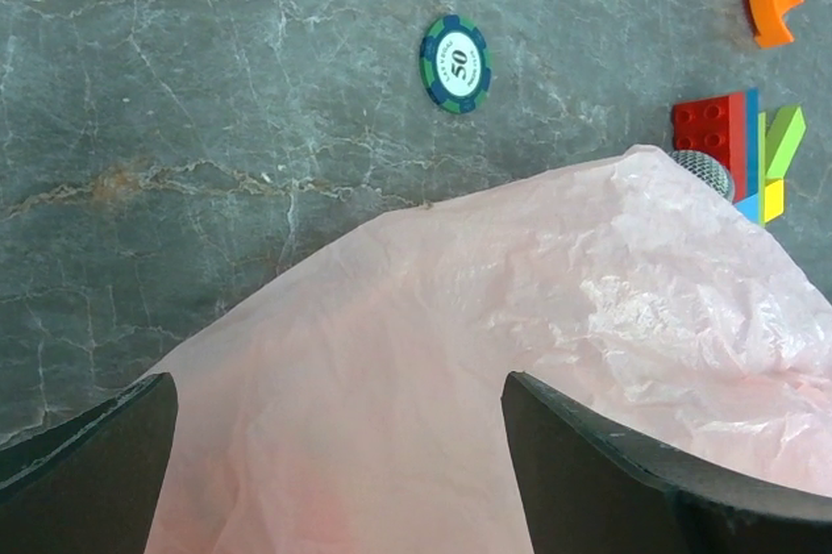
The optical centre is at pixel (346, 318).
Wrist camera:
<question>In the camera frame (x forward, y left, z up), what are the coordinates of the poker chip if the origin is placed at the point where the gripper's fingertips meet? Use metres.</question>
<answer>(0.093, -0.048, 0.129)</answer>
